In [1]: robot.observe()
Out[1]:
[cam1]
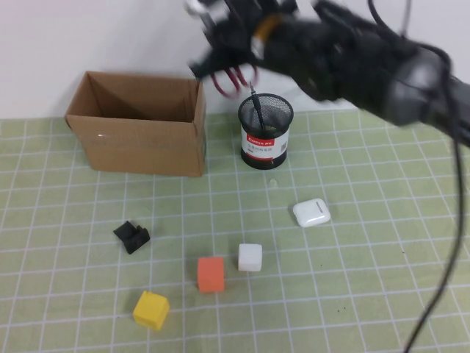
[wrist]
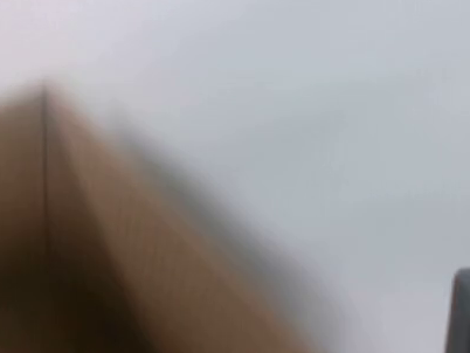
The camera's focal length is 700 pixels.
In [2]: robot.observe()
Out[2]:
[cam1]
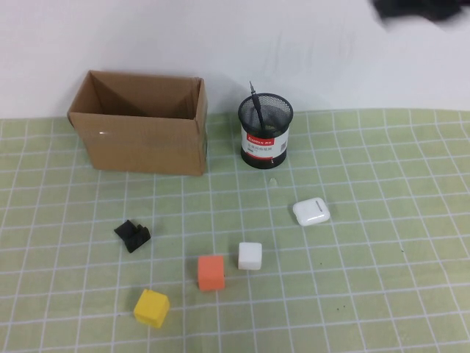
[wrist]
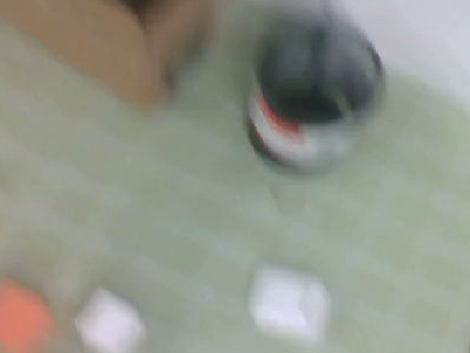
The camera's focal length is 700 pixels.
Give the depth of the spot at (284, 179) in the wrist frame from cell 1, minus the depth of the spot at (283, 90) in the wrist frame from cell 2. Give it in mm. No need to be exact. -135 mm
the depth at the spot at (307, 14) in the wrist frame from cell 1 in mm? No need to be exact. about 421 mm
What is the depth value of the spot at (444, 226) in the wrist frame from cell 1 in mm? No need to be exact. about 425 mm
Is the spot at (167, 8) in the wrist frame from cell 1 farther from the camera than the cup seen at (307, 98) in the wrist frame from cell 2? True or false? false
